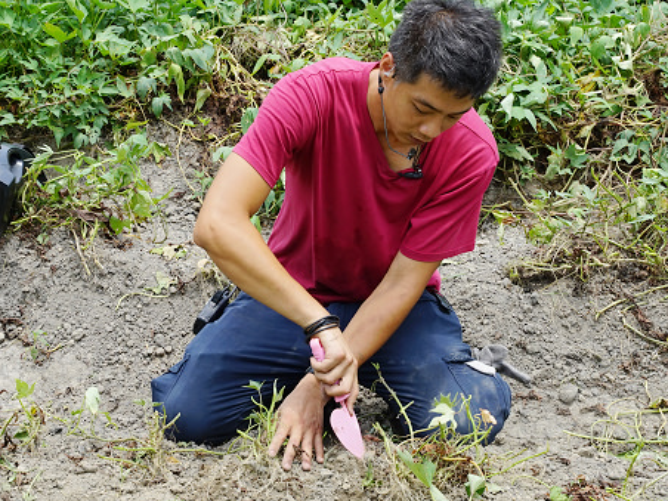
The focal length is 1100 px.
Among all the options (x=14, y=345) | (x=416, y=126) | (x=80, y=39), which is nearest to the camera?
(x=416, y=126)

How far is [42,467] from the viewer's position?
241cm

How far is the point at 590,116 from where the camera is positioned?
361 centimetres

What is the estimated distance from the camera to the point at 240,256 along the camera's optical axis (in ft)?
7.54

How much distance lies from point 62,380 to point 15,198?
64 centimetres

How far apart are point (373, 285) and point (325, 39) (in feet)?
4.10

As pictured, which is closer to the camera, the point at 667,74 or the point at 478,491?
the point at 478,491

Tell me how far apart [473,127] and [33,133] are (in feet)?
5.23

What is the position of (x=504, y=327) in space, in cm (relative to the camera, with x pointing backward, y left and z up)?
(-310, -47, -21)

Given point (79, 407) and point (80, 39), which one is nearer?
point (79, 407)

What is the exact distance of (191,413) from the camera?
2.55 m

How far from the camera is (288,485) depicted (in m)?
2.33

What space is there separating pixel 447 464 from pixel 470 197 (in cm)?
59

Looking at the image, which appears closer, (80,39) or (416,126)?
(416,126)

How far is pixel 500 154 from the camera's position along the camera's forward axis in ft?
11.7

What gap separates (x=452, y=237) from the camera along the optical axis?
8.11 ft

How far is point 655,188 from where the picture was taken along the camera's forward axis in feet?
11.3

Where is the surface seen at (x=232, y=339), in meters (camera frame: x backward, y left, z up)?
(-2.65, 0.24, -0.21)

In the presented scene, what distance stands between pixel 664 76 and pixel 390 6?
0.94 metres

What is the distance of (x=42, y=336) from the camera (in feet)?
9.80

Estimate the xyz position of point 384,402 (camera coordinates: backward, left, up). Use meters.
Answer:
(-2.74, -0.12, -0.37)

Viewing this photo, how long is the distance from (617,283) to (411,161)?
996 millimetres

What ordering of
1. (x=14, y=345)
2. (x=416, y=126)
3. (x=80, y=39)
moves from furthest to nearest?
1. (x=80, y=39)
2. (x=14, y=345)
3. (x=416, y=126)
